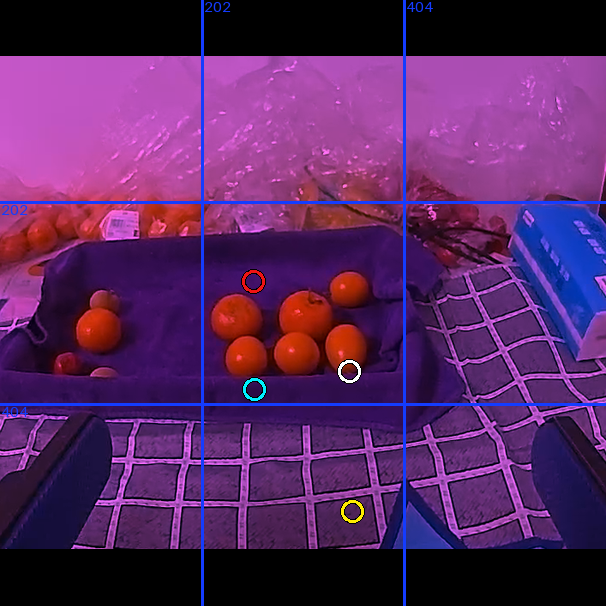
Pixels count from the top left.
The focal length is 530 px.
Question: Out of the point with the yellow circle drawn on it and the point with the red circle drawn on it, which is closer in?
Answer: Closer: the point with the yellow circle drawn on it

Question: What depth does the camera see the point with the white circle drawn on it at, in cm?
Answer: Around 39.4 cm.

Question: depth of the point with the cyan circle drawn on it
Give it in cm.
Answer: Looks like 36.5 cm.

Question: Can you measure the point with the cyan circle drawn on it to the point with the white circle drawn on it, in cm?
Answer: Around 7.5 cm.

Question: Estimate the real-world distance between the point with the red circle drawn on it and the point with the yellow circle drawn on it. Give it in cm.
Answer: The distance is about 26.4 cm.

